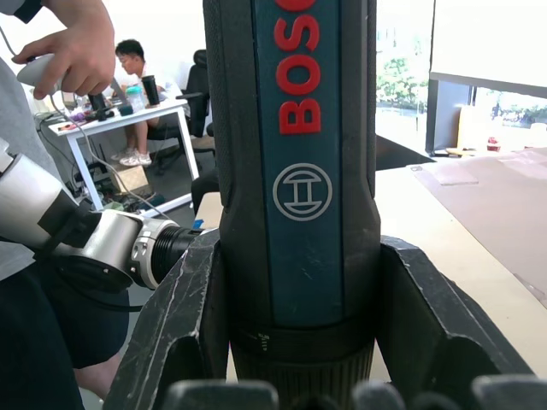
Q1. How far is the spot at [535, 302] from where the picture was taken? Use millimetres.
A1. Relative to the camera, the spot at [535, 302] sits at a depth of 316 millimetres.

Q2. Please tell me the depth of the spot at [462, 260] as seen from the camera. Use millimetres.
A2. Measured from the camera, the spot at [462, 260] is 383 millimetres away.

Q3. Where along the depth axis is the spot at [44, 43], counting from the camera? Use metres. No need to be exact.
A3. From where the picture was taken, the spot at [44, 43] is about 0.42 metres away.

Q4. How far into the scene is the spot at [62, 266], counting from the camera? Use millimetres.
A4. The spot at [62, 266] sits 301 millimetres from the camera.

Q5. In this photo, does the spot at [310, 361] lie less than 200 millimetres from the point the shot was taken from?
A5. Yes

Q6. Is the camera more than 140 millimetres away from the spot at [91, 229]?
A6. Yes

